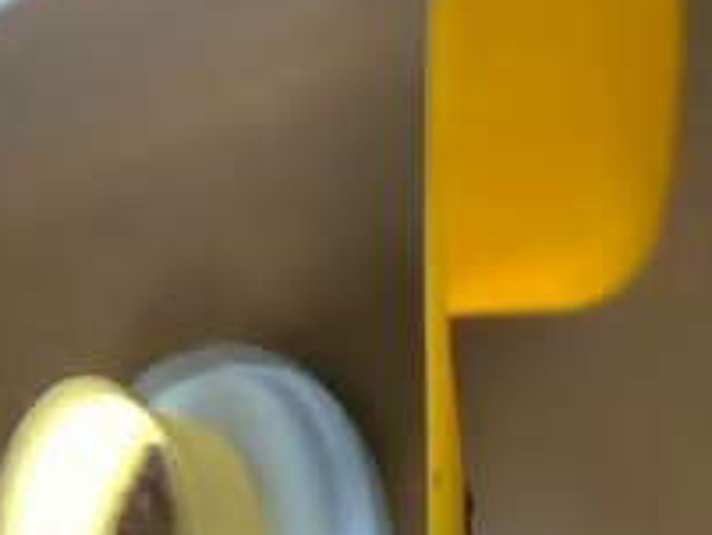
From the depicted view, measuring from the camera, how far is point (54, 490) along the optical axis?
476mm

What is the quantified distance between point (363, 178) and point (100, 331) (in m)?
0.190

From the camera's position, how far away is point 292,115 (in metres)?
0.512

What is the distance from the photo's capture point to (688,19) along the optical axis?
37.3cm

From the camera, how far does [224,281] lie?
529 mm

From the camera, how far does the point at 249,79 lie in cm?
53.7

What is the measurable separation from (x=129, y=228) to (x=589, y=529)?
307 mm

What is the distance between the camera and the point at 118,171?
23.80 inches

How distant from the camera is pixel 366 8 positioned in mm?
487

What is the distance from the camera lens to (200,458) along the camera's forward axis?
41.7 cm

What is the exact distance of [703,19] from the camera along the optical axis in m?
0.369

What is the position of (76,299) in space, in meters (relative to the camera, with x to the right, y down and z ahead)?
(-0.143, 0.016, 0.617)

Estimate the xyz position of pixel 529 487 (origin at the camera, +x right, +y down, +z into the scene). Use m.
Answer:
(0.061, 0.075, 0.393)

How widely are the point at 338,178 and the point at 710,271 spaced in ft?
0.593

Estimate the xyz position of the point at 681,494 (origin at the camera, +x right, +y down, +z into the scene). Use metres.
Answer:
(0.102, 0.071, 0.351)
